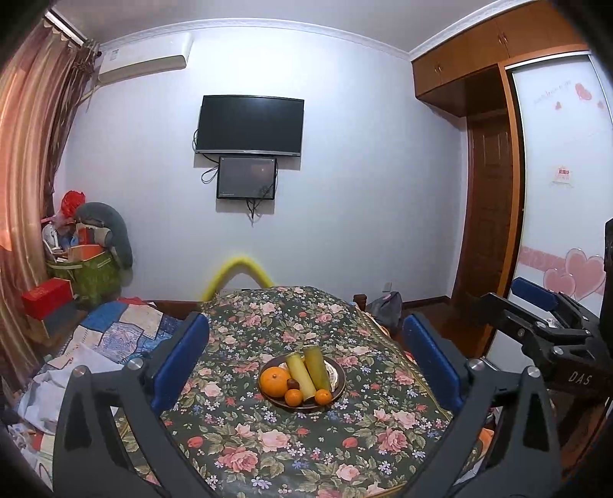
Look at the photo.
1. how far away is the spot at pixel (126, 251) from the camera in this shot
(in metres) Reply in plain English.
The distance between the lens and the spot at pixel (126, 251) is 1.34 m.
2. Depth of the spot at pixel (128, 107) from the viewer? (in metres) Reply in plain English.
Along the camera's viewing axis, the spot at pixel (128, 107) is 1.19 m out.
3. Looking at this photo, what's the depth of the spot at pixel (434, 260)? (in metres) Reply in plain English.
The distance from the camera to the spot at pixel (434, 260) is 2.13 m.
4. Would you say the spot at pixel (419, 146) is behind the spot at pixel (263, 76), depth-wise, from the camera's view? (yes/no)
Yes.
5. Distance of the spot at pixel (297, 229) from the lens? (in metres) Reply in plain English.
Relative to the camera, the spot at pixel (297, 229) sits at a depth of 1.72 m.
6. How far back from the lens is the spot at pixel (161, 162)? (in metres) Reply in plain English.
The depth of the spot at pixel (161, 162) is 1.38 m.
